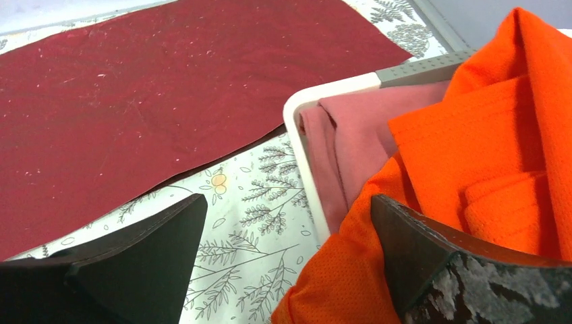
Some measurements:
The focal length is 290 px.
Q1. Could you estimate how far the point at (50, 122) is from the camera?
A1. About 30 centimetres

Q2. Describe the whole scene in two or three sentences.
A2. Two dark gripper fingers reach in from the bottom of the view, with bright orange fabric bunched around the right one. Behind the orange fabric is a white and grey container holding a dusty pink cloth. A dark red piece of material lies flat on a white surface printed with leafy sprigs.

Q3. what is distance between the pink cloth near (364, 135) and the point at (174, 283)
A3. About 12 centimetres

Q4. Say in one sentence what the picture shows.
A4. A gripper is beside bright orange fabric at a light-coloured container with pink cloth in it, on a plant-patterned surface partly covered by a dark red sheet.

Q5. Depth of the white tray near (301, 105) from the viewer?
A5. About 18 centimetres

